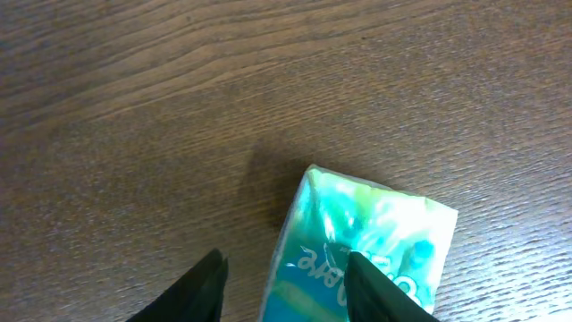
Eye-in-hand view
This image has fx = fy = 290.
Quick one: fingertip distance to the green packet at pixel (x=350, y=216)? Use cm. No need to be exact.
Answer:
3 centimetres
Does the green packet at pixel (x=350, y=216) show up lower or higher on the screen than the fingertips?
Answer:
higher
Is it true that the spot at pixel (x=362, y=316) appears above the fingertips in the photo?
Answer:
no
